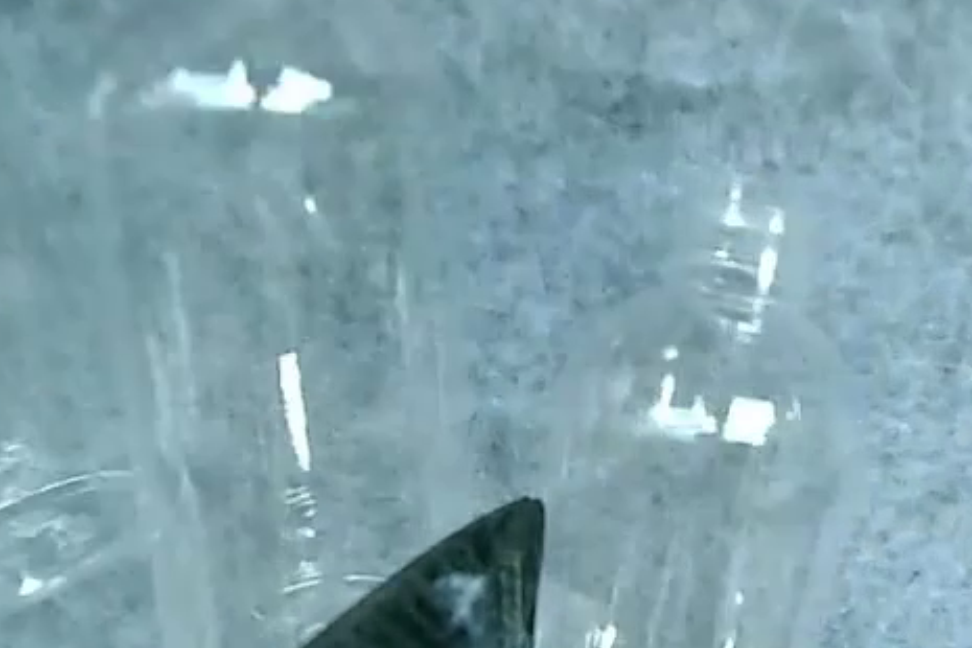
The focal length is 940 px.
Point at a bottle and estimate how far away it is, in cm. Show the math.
Pixel: (264, 107)
Edges: (111, 292), (425, 292)
Span in pixels = 425 - 111 = 314 px
True span ≈ 4.7 cm
Depth = focal length * true span / span in pixels = 940 * 4.7 / 314 = 14.1 cm
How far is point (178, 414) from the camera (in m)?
0.148
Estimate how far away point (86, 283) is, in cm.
14.0
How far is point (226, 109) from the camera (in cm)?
13.1
